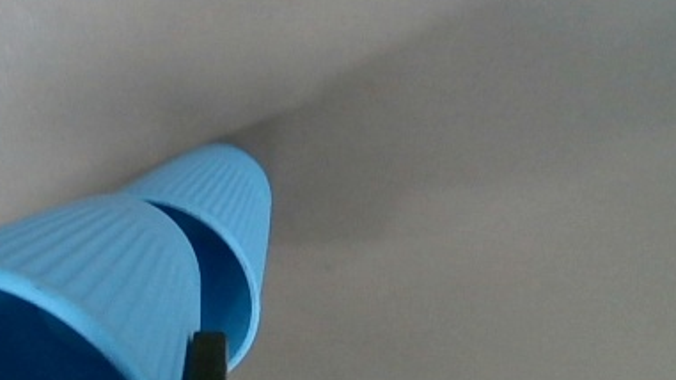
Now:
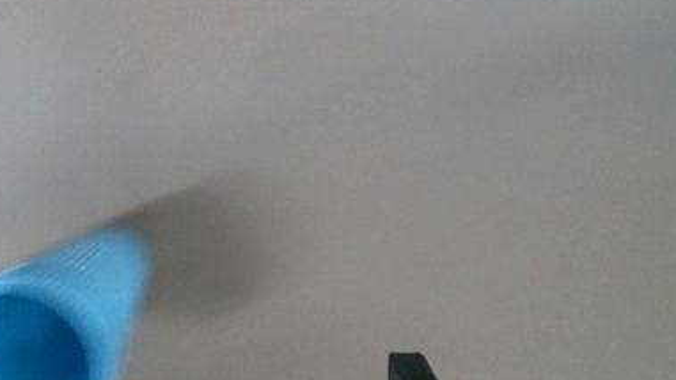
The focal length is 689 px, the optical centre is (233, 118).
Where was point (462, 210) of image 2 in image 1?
out of view
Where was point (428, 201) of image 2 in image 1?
out of view
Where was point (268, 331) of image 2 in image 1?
[437, 277]
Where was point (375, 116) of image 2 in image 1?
out of view
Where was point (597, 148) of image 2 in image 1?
out of view
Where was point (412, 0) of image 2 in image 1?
out of view
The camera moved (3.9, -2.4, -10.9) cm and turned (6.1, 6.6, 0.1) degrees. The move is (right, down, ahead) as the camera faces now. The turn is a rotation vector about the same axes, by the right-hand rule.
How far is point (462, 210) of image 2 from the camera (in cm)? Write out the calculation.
Same point in image 1: out of view, so can't triangulate
Depth ≈ 42.1 cm
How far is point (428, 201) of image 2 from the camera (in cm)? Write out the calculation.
Same point in image 1: out of view, so can't triangulate
Depth ≈ 42.3 cm
